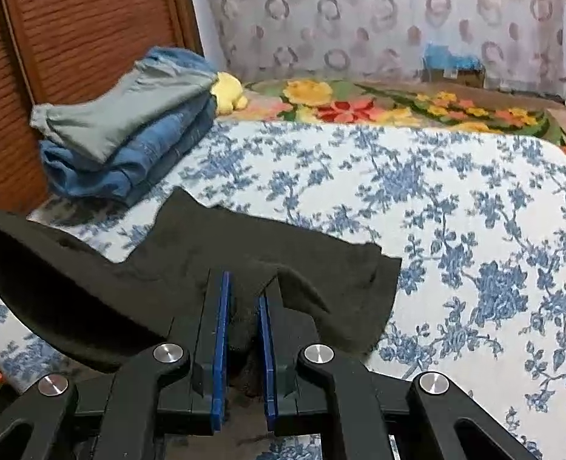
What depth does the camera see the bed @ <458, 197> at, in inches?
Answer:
14.5 in
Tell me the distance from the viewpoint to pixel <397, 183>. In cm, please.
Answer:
40.8 cm
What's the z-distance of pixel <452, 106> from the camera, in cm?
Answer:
120.8 cm
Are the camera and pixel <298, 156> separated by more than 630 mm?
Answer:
no
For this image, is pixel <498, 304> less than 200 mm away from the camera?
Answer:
no
